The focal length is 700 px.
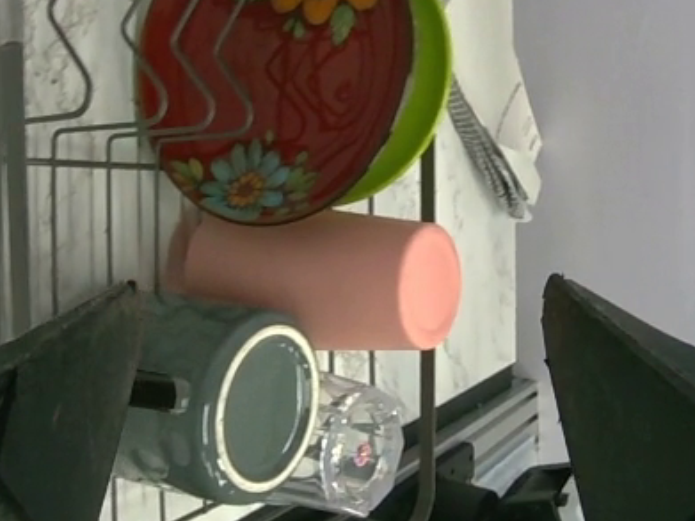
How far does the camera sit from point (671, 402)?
3.58 inches

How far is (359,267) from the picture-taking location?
12.62 inches

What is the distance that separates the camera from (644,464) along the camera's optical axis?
0.10m

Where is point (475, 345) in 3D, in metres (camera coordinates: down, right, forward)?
(0.089, 0.135, 0.743)

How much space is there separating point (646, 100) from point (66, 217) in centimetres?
67.2

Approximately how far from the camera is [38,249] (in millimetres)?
330

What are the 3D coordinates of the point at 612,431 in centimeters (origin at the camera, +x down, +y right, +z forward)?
(2.7, 4.2, 11.1)

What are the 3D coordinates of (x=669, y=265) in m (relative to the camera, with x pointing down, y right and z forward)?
(0.005, 0.365, 0.788)

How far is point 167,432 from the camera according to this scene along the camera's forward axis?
0.914 feet

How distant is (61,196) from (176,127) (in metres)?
0.07

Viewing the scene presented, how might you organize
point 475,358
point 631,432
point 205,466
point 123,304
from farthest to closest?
point 475,358 > point 205,466 > point 123,304 > point 631,432

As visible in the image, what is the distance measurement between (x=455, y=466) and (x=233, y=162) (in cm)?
45.1

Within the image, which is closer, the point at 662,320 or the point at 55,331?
the point at 55,331

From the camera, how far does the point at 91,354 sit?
0.400ft

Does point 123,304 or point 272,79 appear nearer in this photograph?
point 123,304

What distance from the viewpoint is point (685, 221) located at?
77.3cm

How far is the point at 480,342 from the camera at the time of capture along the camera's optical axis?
2.467 ft

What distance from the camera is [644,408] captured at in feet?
0.33

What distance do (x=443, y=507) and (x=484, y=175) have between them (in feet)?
1.07

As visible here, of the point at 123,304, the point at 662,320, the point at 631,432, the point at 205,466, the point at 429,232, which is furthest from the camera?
the point at 662,320

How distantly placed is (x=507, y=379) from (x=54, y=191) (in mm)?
646

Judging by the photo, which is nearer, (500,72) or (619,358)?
(619,358)

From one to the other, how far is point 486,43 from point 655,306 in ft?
1.18
